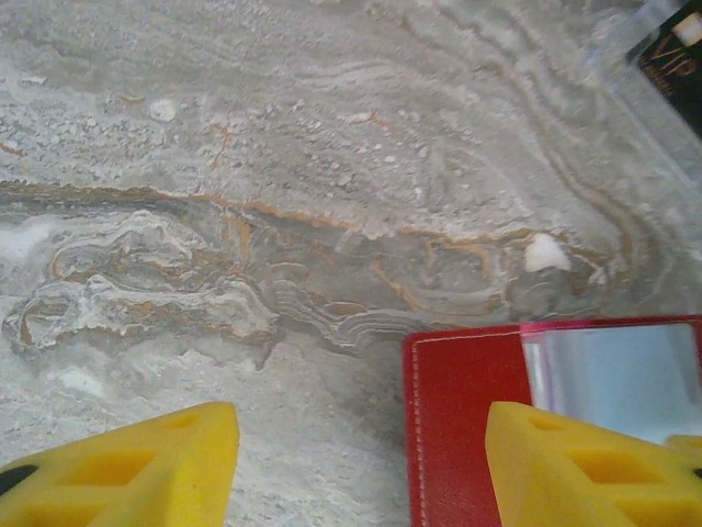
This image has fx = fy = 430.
[request] Would the hand remain short of the black credit card near (670, 60) following a 0.2m forward move along its axis?
[reply] No
[request] sideways and vertical correction to aim the gripper at the black credit card near (670, 60), in meters? Reply in plain English.
[reply] Approximately 0.141m to the right and 0.072m up.
